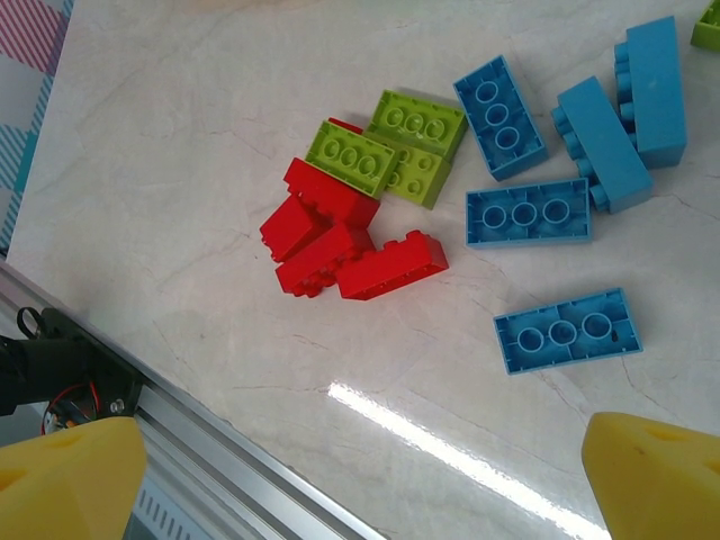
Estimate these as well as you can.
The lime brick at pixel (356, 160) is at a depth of 0.286 m.
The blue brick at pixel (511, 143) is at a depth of 0.259 m.
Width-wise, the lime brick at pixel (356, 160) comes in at 0.032 m.
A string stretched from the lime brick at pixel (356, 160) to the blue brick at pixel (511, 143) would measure 0.095 m.
